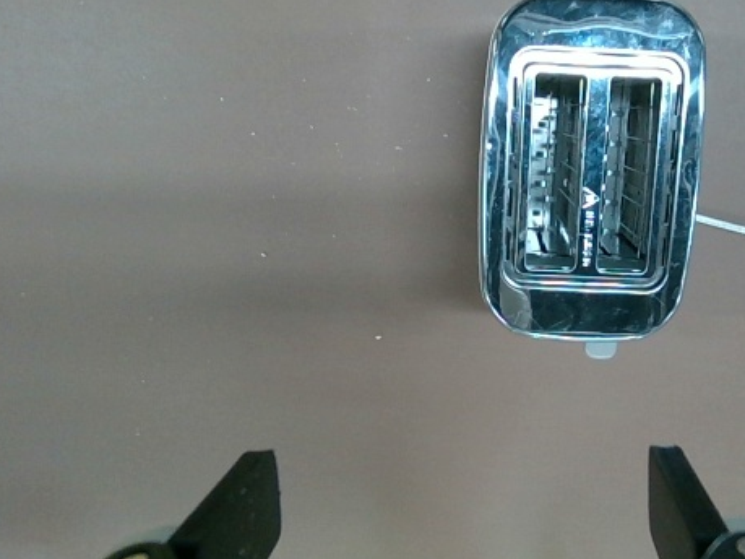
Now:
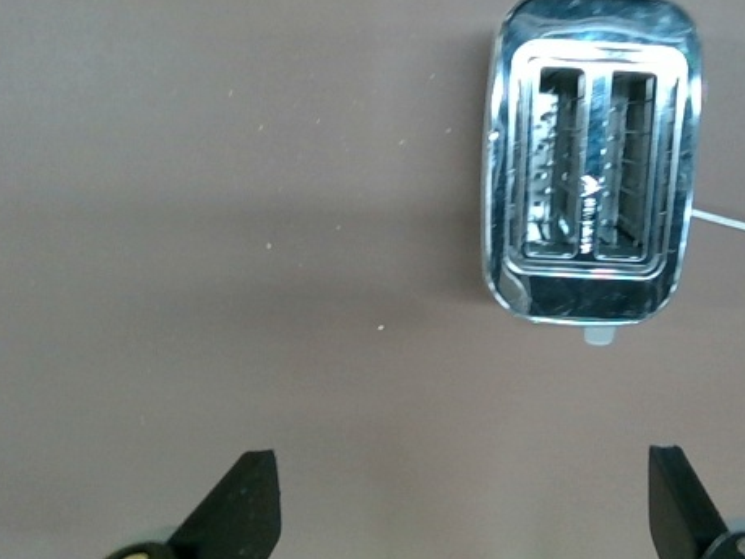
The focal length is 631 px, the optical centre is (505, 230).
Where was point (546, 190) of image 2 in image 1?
[545, 198]
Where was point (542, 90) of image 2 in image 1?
[540, 95]
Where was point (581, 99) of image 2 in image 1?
[581, 106]
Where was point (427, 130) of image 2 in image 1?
[423, 136]
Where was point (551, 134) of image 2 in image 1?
[550, 139]
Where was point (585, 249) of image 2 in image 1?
[585, 262]
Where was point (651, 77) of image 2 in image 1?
[653, 82]
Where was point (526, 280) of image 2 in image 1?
[525, 294]
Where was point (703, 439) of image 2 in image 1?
[706, 445]
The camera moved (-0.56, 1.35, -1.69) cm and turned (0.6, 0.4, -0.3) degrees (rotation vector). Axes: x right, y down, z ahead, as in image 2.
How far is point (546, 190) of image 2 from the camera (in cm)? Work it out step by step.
In image 1: (545, 198)
Lens distortion: small
Corrected for the turn = (545, 198) rotated by (-0.6, -0.4, 0.3) degrees = (541, 205)
Disparity in y = 205 - 190 = 15 px
Pixels from centre = 205 - 230 = -25 px
Depth = (focal length * move down - pixels from centre * move ahead) / disparity = (631 * 1.35 - (-25) * (-1.69)) / 15 = (851.85 - 42.25) / 15 = 809.6 / 15 = 54.0 cm
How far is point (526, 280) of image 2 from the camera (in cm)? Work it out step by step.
In image 1: (525, 294)
Lens distortion: small
Corrected for the turn = (525, 294) rotated by (-0.6, -0.4, 0.3) degrees = (520, 301)
Disparity in y = 301 - 280 = 21 px
Pixels from centre = 301 - 230 = 71 px
Depth = (focal length * move down - pixels from centre * move ahead) / disparity = (631 * 1.35 - 71 * (-1.69)) / 21 = (851.85 - (-119.99)) / 21 = 971.84 / 21 = 46.3 cm
